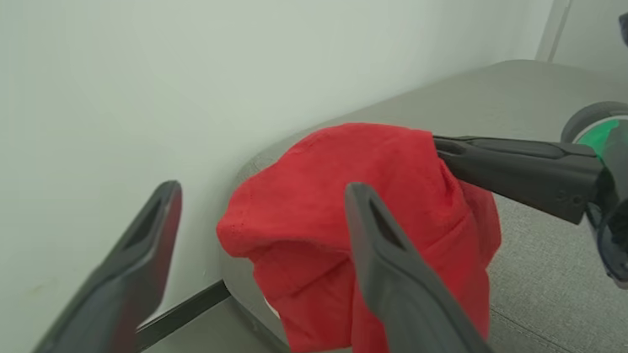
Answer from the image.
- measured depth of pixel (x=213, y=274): 717 mm
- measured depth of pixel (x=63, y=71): 401 mm
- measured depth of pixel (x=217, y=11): 515 mm
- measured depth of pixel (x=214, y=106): 572 mm
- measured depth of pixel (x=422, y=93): 874 mm
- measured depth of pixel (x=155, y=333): 653 mm
